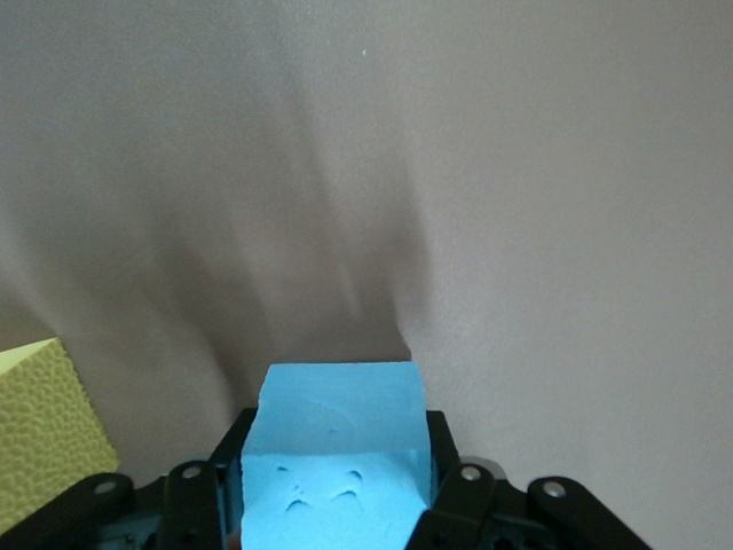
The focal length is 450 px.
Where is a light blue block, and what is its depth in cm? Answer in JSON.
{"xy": [337, 452], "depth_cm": 13.0}
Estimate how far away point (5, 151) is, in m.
0.15
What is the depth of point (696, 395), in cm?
20.6
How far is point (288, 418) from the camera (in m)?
0.14
